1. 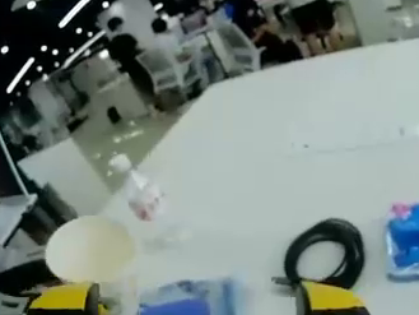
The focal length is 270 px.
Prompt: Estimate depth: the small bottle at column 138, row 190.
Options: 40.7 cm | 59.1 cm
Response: 40.7 cm

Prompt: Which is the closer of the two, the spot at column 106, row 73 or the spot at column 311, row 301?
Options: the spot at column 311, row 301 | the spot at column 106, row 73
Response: the spot at column 311, row 301

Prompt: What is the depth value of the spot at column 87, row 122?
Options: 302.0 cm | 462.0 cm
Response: 462.0 cm

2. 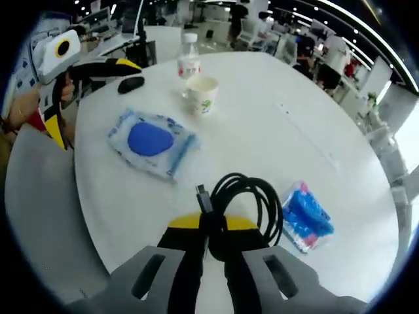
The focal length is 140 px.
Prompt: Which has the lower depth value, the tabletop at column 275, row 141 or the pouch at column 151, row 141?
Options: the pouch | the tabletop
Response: the pouch

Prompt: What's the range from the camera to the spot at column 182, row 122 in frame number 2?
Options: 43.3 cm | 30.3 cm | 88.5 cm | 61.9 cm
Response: 30.3 cm

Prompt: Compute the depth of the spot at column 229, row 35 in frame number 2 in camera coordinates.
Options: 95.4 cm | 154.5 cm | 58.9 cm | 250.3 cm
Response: 250.3 cm

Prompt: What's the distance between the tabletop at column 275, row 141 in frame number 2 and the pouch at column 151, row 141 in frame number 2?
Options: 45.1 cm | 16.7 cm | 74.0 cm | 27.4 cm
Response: 27.4 cm

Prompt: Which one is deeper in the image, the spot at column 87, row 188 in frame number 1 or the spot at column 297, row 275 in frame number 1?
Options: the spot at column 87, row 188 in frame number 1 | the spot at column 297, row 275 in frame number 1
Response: the spot at column 87, row 188 in frame number 1

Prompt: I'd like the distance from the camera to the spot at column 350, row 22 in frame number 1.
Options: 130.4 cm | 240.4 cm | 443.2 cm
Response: 240.4 cm

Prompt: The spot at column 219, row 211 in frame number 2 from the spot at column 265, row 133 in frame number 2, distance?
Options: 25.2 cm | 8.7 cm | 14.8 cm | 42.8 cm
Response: 25.2 cm

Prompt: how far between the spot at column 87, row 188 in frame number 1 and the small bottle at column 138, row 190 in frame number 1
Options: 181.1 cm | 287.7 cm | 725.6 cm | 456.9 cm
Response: 181.1 cm

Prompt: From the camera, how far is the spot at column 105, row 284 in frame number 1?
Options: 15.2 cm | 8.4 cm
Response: 15.2 cm

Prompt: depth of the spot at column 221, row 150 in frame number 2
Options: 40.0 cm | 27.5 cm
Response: 27.5 cm

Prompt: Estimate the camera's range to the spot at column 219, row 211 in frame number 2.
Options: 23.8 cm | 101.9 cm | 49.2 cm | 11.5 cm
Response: 11.5 cm

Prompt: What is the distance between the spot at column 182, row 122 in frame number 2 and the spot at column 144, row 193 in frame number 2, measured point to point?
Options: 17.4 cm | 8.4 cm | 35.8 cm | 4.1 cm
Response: 17.4 cm

